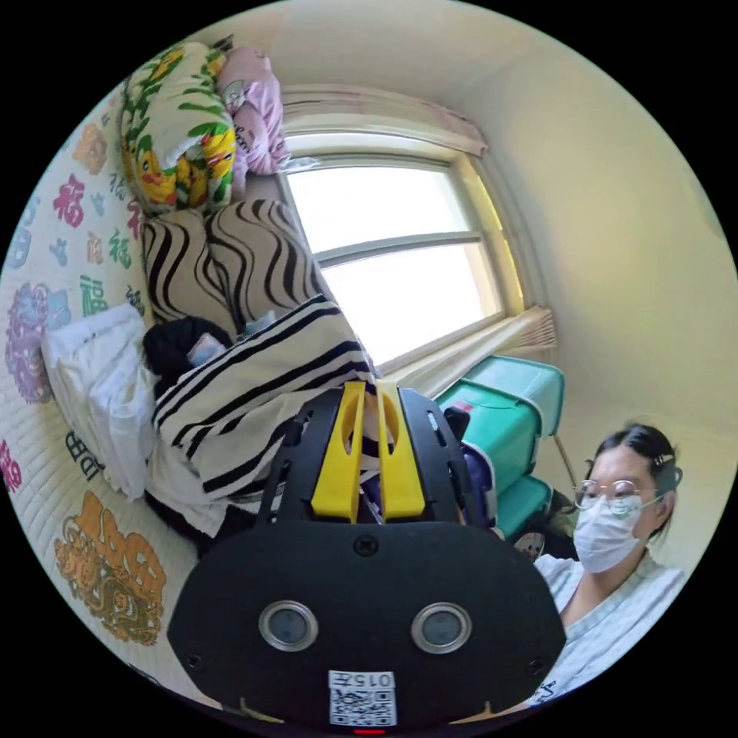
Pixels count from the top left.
- Which is nearest the camera out of the point at (244,544) and the point at (397,214)?
- The point at (244,544), by the look of it.
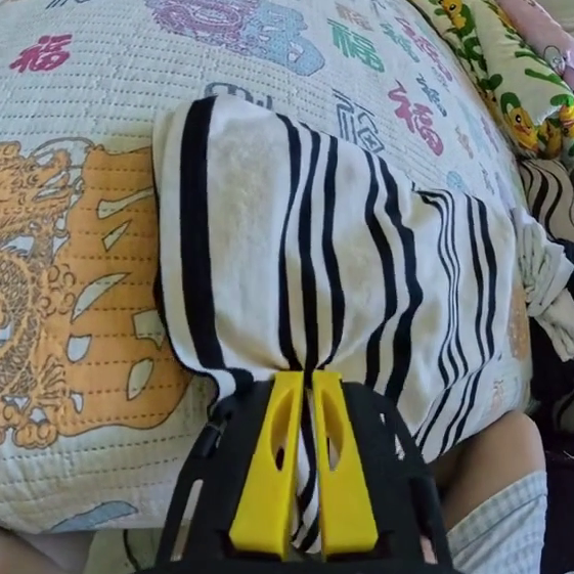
- Which is nearest the camera out of the point at (95,229) and the point at (149,160)?
- The point at (95,229), by the look of it.
